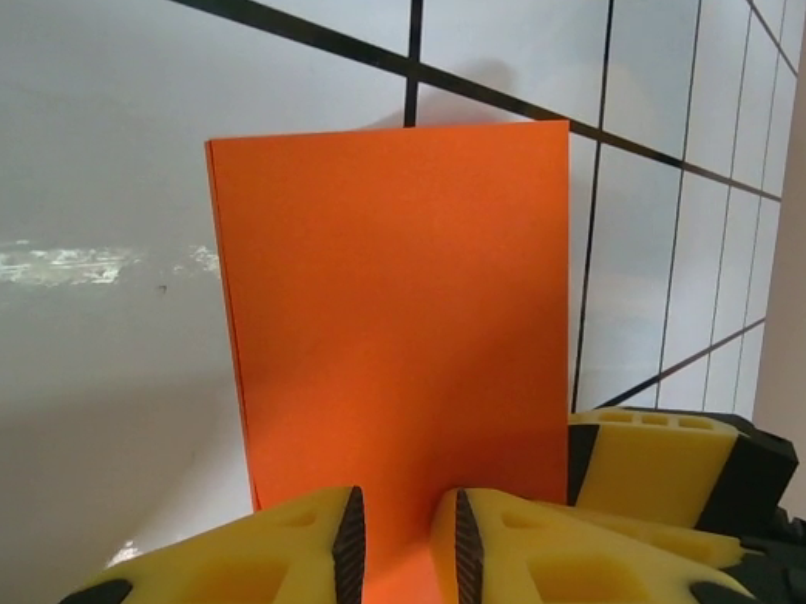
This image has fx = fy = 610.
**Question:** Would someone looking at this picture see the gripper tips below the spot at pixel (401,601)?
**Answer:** No.

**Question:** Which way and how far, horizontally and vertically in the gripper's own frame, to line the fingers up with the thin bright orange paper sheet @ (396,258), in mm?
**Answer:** Shift 3 mm to the left and 24 mm up.

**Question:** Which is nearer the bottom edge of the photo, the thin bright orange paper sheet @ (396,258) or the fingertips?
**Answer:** The fingertips are closer to the bottom edge than the thin bright orange paper sheet @ (396,258).

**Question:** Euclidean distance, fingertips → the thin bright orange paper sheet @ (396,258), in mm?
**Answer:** Distance is 50 mm.

